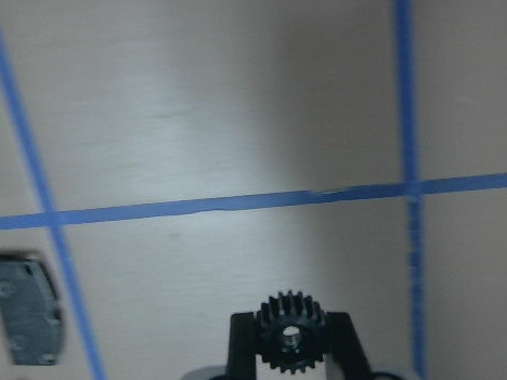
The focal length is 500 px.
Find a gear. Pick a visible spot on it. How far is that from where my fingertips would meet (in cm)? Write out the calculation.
Where the fingertips would meet: at (290, 343), depth ≈ 16.0 cm
Gear: at (293, 328), depth ≈ 16.4 cm
Ahead = object depth - fingertip depth = 16.4 - 16.0 = 0.4 cm
Right of the fingertips ≈ 0.1 cm
Down from the fingertips ≈ -0.4 cm
Straight-line distance = sqrt(ahead^2 + right^2 + down^2) = sqrt(0.4^2 + 0.1^2 + (-0.4)^2) = 0.6 cm
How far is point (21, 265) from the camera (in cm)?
35.7
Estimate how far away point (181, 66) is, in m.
0.30
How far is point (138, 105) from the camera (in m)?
0.31
